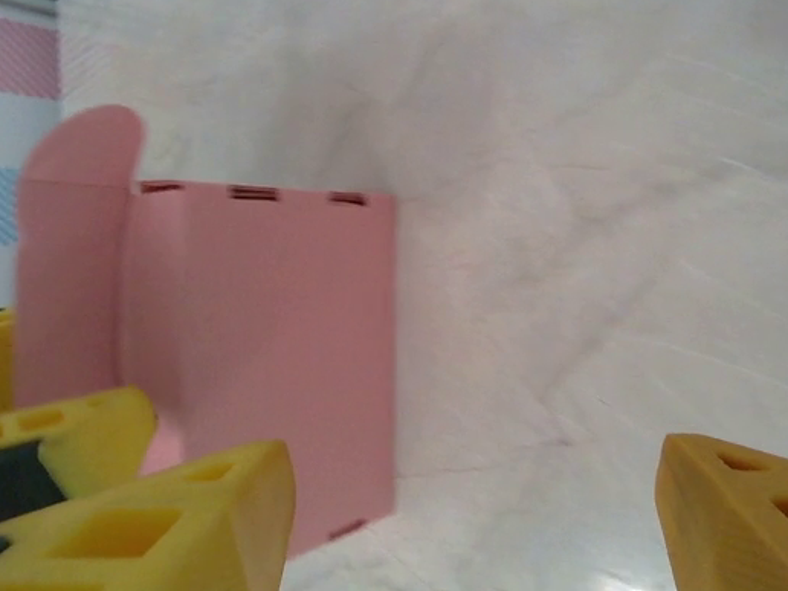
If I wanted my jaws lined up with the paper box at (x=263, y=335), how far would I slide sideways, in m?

Best guess: 0.078 m left.

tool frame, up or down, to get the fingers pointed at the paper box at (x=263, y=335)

Shift down.

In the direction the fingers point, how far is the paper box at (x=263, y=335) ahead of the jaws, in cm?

12.1 cm ahead.

